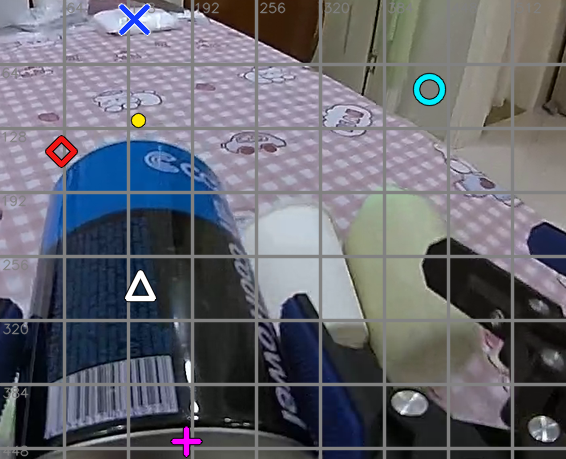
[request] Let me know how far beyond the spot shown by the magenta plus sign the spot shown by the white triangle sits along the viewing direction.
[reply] 2.2 centimeters
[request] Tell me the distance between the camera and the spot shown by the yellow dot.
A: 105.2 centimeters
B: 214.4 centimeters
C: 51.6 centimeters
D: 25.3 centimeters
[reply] C
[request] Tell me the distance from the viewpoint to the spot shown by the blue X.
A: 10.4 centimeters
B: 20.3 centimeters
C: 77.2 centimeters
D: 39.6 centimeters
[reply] C
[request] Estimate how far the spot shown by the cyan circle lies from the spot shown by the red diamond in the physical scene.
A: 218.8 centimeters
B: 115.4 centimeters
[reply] A
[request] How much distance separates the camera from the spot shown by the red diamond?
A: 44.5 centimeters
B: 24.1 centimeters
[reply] A
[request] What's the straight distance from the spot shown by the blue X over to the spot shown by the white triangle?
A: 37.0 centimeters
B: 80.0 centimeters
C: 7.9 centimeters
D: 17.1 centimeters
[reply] B
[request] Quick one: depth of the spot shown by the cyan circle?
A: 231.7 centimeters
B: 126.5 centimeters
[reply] A
